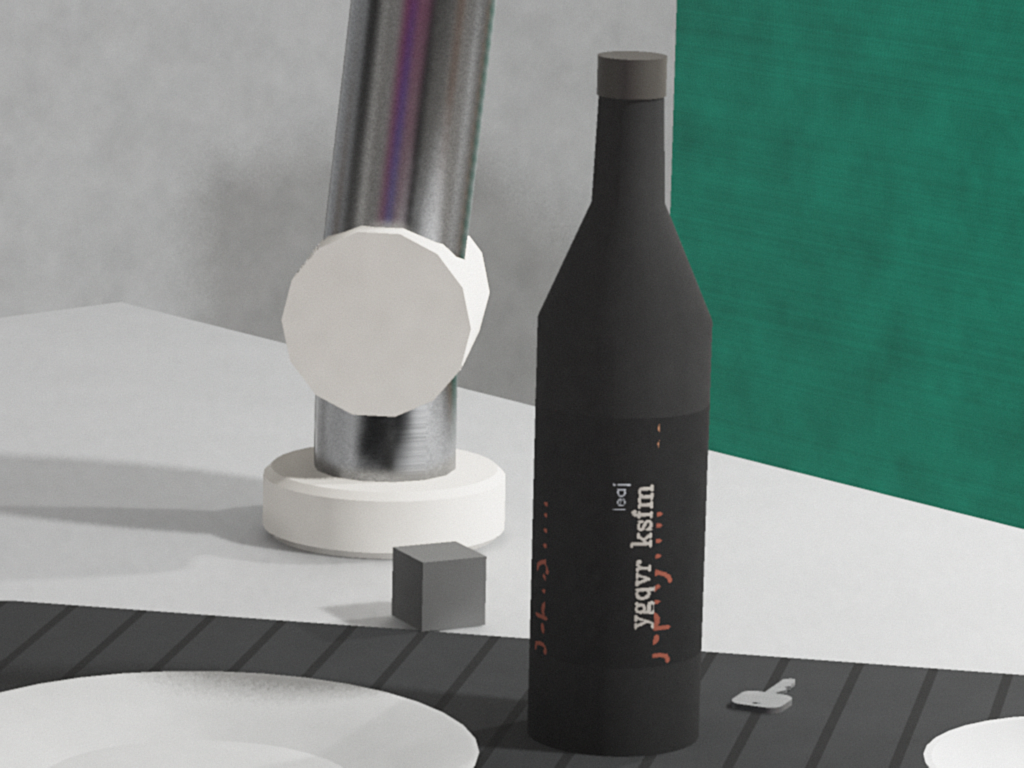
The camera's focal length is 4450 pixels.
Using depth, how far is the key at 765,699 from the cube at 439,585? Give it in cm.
19 centimeters
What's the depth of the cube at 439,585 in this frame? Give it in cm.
213 centimeters
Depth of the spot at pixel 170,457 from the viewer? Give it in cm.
249 centimeters
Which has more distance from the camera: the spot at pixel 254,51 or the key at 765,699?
the spot at pixel 254,51
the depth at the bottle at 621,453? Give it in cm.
190 centimeters
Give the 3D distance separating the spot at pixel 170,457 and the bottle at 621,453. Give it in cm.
64 centimeters
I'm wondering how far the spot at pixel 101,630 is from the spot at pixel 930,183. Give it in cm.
201 centimeters
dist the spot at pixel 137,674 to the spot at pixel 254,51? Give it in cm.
376 centimeters
